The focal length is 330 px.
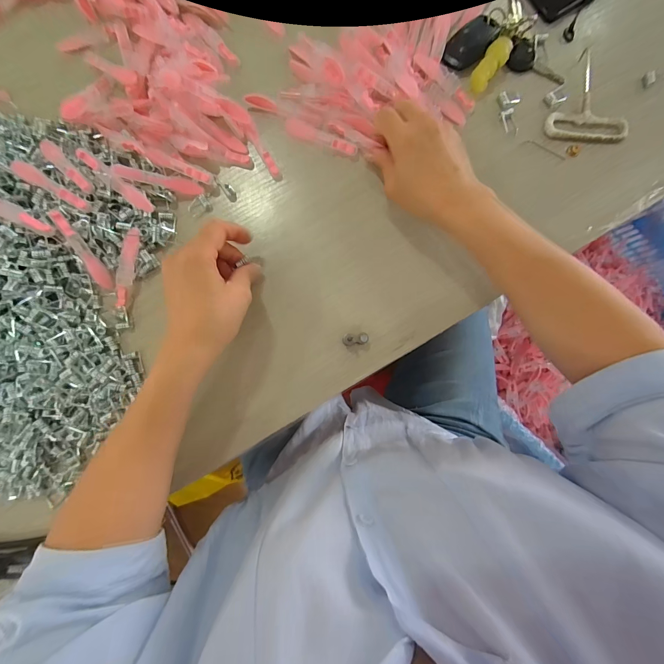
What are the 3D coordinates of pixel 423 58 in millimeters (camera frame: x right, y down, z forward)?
(95, -284, 344)

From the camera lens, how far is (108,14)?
33.7 cm

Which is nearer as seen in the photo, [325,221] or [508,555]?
[508,555]

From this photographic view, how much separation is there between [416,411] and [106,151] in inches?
18.88

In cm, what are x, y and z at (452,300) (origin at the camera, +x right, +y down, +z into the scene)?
(12.0, -3.2, 33.2)

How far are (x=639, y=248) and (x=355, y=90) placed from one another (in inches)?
38.46

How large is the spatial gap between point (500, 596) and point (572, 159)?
0.398 m

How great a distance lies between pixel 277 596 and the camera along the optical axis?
7.66 inches

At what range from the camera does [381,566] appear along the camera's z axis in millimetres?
209

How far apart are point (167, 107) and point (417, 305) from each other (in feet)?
1.009

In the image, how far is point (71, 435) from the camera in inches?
12.11

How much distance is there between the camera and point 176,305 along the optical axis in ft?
0.842

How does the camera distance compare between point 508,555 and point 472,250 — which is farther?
point 472,250

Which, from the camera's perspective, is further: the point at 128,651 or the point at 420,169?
the point at 420,169

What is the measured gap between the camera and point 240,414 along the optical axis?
0.324m

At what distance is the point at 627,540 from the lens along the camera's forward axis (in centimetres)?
17.2

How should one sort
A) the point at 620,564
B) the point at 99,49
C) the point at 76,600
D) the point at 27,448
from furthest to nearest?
the point at 99,49, the point at 27,448, the point at 76,600, the point at 620,564

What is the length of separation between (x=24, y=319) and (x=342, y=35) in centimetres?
41.8

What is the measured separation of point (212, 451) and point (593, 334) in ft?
1.101

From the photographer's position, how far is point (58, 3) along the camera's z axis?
35.0cm

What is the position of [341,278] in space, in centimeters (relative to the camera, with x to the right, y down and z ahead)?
(0.9, -5.4, 33.5)

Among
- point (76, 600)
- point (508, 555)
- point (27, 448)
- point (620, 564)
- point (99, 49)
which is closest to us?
point (620, 564)

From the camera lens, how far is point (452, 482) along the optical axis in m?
0.232
